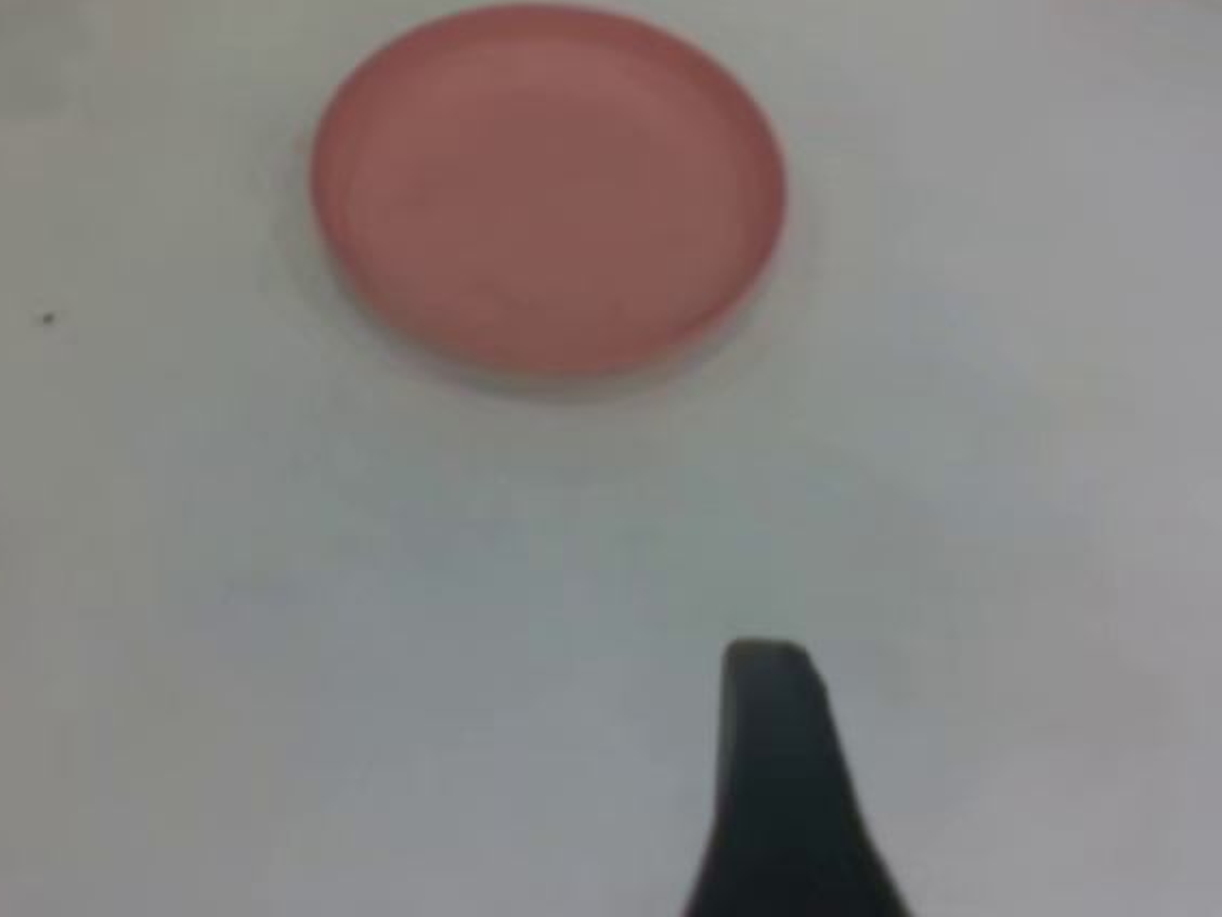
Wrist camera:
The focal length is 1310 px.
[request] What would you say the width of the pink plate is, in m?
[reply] approx. 0.196m
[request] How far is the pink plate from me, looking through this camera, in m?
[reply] approx. 0.564m
